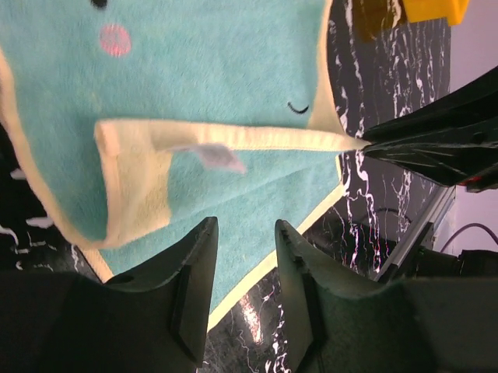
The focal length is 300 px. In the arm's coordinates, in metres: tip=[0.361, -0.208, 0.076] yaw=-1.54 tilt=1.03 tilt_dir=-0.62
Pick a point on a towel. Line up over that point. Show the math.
Towel: at (156, 116)
Going straight down, the gripper lands at: (183, 212)
Error right in the image ≈ -0.015 m
Error up in the image ≈ 0.057 m
Image right, in the arm's axes = (cos(yaw), sin(yaw)) = (cos(-1.54), sin(-1.54)) = (0.031, -1.000)
Image up, in the arm's axes = (-sin(yaw), cos(yaw)) = (1.000, 0.031)
Move = error right × image right + error up × image up = -0.015 × (0.031, -1.000) + 0.057 × (1.000, 0.031) = (0.057, 0.017) m
Target = tip + move = (0.361, -0.208) + (0.057, 0.017) = (0.418, -0.191) m
Distance to move = √(0.057² + 0.017²) = 0.059 m
Lined up before moving (within 0.02 m)? 0.059 ≥ 0.02, so no
